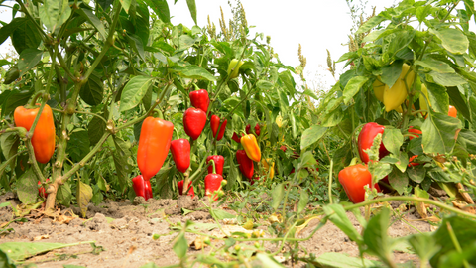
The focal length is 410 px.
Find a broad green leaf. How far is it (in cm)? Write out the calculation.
Location: (440, 133)
Edge pixels: (429, 153), (449, 116)
Apparent size = sqrt((449 - 429)**2 + (153 - 116)**2) = 42 px
Actual size ~ 8.2 cm
Distance from the camera = focal length * actual size / apparent size = 410 * 8.2 / 42 = 80.0 cm
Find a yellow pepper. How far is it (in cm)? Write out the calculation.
Location: (398, 90)
Edge pixels: (387, 111), (409, 66)
Apparent size = sqrt((409 - 387)**2 + (111 - 66)**2) = 50 px
Actual size ~ 10.9 cm
Distance from the camera = focal length * actual size / apparent size = 410 * 10.9 / 50 = 89.4 cm
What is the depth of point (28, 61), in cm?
76.0
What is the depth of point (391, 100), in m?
0.888
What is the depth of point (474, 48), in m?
0.895
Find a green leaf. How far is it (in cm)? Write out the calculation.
Location: (192, 72)
Edge pixels: (171, 67), (215, 77)
Apparent size = sqrt((215 - 171)**2 + (77 - 67)**2) = 45 px
Actual size ~ 9.6 cm
Distance from the camera = focal length * actual size / apparent size = 410 * 9.6 / 45 = 87.5 cm
